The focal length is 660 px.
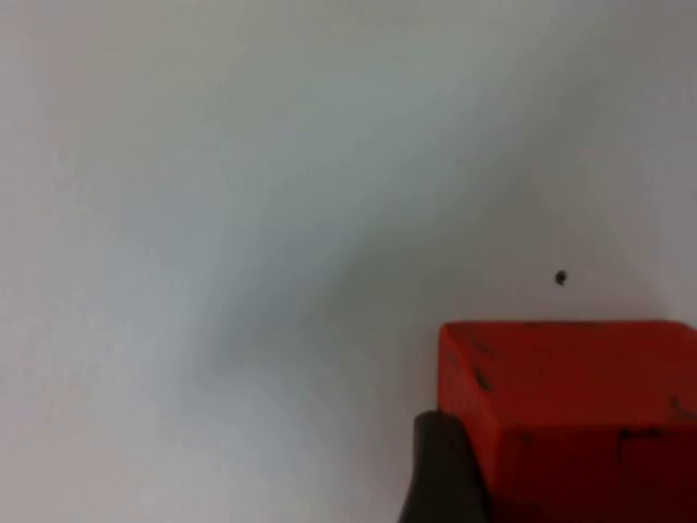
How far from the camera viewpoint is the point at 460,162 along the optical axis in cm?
12.8

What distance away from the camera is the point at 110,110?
0.123 m

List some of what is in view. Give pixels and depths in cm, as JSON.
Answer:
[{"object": "red block", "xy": [566, 382], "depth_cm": 10.4}]

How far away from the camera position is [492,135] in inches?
5.01

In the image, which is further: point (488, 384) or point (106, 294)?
point (106, 294)

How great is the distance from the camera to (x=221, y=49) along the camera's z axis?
0.402 ft

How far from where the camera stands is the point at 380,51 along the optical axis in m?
0.124

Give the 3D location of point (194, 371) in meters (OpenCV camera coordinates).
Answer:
(-0.030, 0.018, 0.133)

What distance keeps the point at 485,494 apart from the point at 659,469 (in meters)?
0.024

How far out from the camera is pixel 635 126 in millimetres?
126

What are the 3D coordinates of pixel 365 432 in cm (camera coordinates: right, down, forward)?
(0.4, 3.1, 13.7)

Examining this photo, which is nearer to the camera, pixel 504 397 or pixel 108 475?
pixel 504 397

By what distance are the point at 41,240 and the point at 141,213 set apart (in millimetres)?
19

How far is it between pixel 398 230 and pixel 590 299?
0.041 m

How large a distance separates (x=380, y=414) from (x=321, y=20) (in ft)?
0.252

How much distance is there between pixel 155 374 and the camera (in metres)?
0.132

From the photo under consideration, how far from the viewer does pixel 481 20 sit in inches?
4.86

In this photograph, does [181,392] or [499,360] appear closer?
[499,360]
